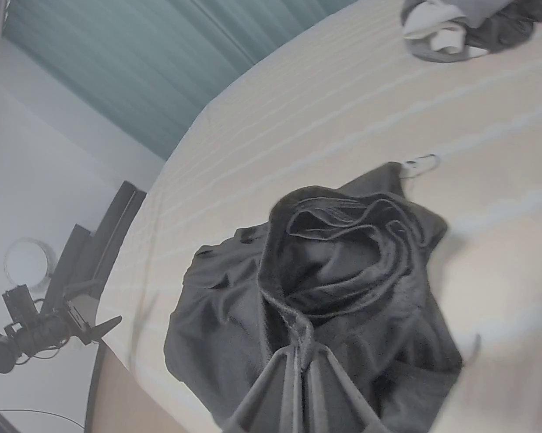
Query: In this picture, how far from the camera is the surface at [196, 54]?
Options: 1450 millimetres | 794 millimetres | 4829 millimetres | 2646 millimetres
Result: 1450 millimetres
Query: In this picture, how far from the camera is the surface at [406, 406]?
Options: 362 millimetres | 42 millimetres | 86 millimetres | 177 millimetres
Result: 86 millimetres
Query: In this picture, how far from the camera is the surface at [227, 274]?
Options: 47 millimetres | 80 millimetres | 228 millimetres | 135 millimetres
Result: 228 millimetres
Query: In this picture, how far from the camera is the surface at [397, 32]?
Options: 160 millimetres | 35 millimetres | 340 millimetres | 75 millimetres
Result: 340 millimetres
Query: In this picture, how far from the camera is the surface at [488, 365]?
Options: 18 millimetres | 76 millimetres | 37 millimetres | 159 millimetres
Result: 76 millimetres
Query: In this picture, how far from the camera is the surface at [312, 39]?
Options: 342 millimetres | 161 millimetres | 726 millimetres
Result: 726 millimetres
Query: What is the depth value of the surface at [411, 52]?
Options: 117 millimetres | 256 millimetres
Result: 256 millimetres
